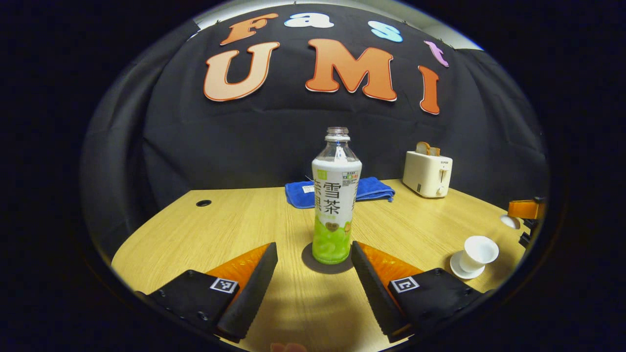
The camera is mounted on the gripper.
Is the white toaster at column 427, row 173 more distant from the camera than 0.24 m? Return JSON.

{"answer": true}

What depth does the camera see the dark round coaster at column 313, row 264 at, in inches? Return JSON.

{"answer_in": 9}

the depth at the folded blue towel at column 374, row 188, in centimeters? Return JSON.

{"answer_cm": 47}

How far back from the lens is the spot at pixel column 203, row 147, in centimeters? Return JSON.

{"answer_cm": 46}

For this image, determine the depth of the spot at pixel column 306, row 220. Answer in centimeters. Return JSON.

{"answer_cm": 36}

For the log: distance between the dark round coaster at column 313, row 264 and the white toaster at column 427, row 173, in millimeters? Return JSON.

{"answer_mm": 454}

